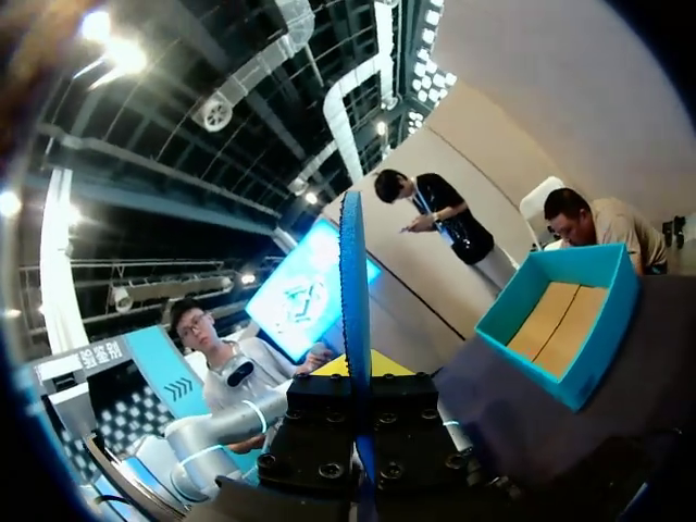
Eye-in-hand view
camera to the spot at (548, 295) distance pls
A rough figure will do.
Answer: ~2 feet
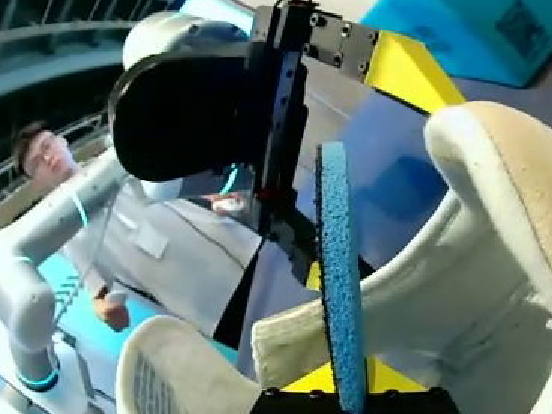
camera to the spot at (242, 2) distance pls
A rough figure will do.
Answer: ~5 feet
